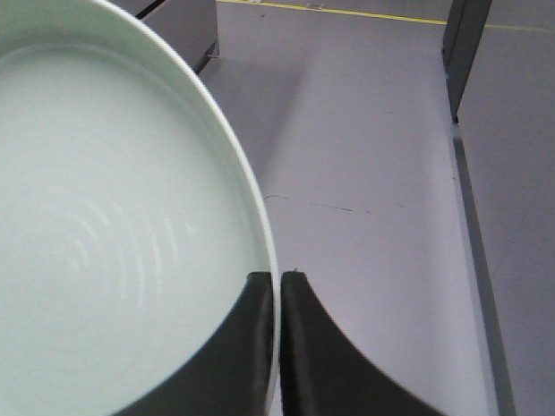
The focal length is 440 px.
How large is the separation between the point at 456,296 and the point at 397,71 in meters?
1.546

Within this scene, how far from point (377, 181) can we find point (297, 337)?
66.52 inches

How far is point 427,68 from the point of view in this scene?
2.505 meters

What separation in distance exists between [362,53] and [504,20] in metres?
1.251

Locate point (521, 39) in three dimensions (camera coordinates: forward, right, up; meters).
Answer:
(1.257, 0.698, 0.483)

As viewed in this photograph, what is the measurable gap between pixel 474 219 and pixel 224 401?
1.609m

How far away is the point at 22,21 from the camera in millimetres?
141

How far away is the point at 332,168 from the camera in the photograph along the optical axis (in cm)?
177.2

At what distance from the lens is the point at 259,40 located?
2713 millimetres

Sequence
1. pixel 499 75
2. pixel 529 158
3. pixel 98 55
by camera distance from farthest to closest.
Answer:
pixel 499 75, pixel 529 158, pixel 98 55

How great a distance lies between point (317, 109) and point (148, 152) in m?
2.039

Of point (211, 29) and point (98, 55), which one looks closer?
point (98, 55)

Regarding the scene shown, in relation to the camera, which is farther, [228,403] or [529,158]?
[529,158]

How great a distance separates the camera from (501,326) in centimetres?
111.5

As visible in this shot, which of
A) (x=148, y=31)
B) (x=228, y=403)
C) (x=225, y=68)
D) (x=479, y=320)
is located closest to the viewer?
(x=228, y=403)

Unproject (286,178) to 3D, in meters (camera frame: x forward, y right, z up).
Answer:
(1.713, 0.036, 0.115)

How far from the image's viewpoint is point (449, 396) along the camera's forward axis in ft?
3.568

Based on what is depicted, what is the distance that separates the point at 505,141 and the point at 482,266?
378 mm

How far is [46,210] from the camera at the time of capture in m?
0.155

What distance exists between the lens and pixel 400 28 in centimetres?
295.5

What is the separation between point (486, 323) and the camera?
123.7 cm

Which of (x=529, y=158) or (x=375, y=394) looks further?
(x=529, y=158)

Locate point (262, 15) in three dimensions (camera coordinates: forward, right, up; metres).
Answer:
(3.052, -0.104, 1.347)
